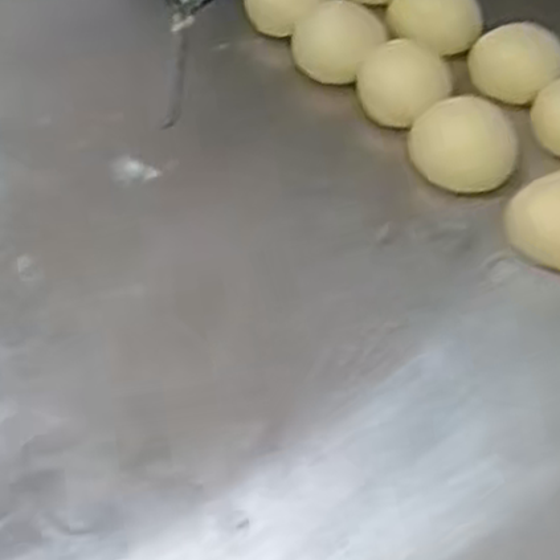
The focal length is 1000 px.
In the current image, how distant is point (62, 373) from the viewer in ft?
1.687

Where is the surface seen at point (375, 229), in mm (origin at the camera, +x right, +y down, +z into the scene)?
(55, -30, 581)

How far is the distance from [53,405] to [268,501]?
116 mm

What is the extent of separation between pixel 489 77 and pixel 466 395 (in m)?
0.240

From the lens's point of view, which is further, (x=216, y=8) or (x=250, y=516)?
(x=216, y=8)

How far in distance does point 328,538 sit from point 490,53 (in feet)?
1.138

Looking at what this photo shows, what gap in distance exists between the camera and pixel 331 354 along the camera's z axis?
1.736 feet

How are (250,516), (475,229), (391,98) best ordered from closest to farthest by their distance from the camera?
(250,516), (475,229), (391,98)

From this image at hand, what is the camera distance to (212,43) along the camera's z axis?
2.312 feet

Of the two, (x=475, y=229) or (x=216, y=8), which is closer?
(x=475, y=229)

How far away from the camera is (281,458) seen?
1.615ft

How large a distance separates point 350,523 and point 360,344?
99 millimetres

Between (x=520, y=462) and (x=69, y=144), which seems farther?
(x=69, y=144)

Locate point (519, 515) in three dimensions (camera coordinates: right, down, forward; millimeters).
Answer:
(109, 106, 475)

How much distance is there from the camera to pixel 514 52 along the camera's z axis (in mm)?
647

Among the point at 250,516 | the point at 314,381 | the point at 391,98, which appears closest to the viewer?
the point at 250,516

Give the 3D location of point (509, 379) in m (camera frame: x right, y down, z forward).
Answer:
(0.117, 0.050, 0.524)

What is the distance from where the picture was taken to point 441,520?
1.551 feet

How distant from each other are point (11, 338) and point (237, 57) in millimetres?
285

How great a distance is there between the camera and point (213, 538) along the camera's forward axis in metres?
0.464

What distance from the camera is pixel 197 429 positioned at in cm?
50.2

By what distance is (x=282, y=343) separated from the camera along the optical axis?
53.0cm

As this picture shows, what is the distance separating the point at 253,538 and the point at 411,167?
24.7cm
